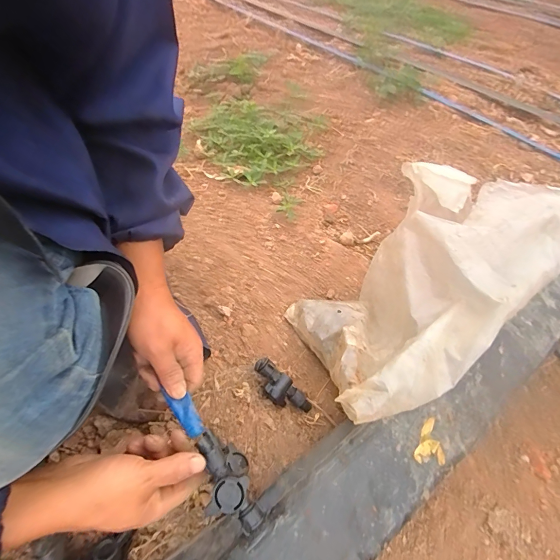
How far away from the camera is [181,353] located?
1.224 ft

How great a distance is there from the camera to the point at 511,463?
1.737 ft

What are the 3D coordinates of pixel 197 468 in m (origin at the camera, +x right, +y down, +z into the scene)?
(-0.077, 0.174, 0.322)

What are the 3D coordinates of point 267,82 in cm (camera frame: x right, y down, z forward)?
(-4.2, -65.3, 122.5)

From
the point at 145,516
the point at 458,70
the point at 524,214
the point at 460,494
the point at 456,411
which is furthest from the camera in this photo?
the point at 458,70

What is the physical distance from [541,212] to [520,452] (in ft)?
1.179

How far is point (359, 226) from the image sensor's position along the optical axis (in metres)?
0.828

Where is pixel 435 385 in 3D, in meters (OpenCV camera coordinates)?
(0.175, 0.119, 0.401)

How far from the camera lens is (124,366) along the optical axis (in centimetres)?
47.7

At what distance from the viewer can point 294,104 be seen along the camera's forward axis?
43.25 inches

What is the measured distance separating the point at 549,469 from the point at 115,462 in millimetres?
598

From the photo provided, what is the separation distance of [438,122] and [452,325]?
76.7 cm

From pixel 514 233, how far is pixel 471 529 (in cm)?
38.0

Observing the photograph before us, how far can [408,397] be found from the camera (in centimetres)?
36.7

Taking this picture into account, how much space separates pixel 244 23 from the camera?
1553mm

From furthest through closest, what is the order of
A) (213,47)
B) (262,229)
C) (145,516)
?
1. (213,47)
2. (262,229)
3. (145,516)

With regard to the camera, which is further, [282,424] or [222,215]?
[222,215]

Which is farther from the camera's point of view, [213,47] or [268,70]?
[213,47]

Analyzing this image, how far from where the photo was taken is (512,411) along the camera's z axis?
594 millimetres

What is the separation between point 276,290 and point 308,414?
239mm

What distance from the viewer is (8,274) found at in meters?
0.180

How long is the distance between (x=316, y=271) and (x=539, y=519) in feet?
1.661
